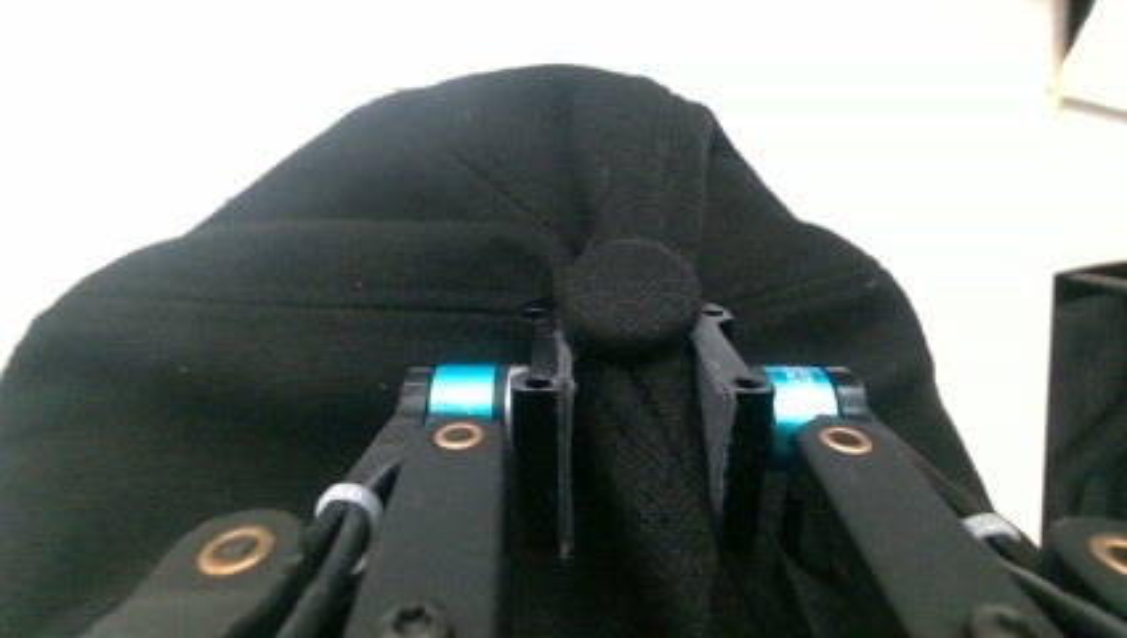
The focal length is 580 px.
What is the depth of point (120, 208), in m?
0.226
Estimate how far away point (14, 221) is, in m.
0.226
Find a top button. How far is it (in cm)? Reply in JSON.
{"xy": [628, 293], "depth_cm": 9.8}
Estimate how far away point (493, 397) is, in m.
0.085
